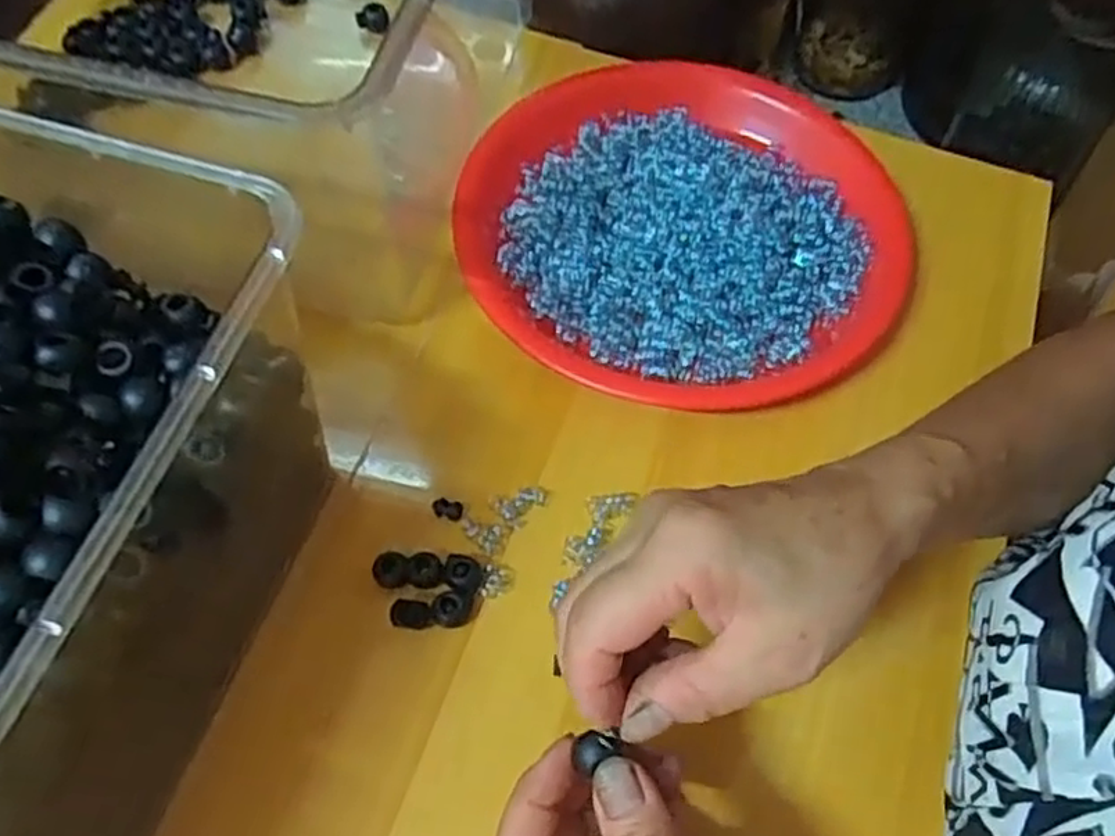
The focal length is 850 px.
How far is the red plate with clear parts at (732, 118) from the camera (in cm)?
44.2
